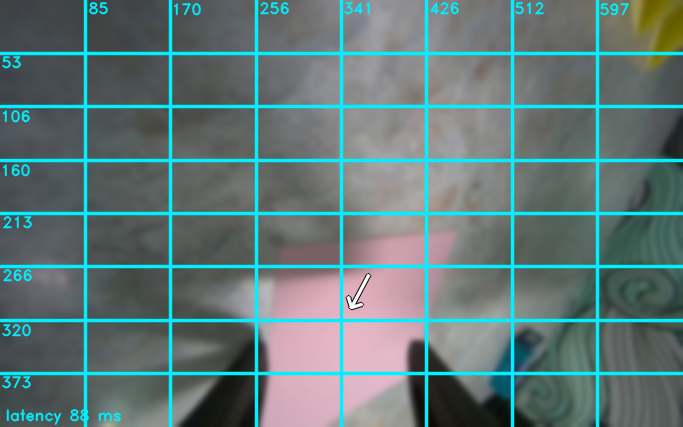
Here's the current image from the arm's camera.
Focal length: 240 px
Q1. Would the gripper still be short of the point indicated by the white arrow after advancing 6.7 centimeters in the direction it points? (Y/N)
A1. N

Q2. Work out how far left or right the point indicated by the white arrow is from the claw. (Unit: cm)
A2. right 0.7

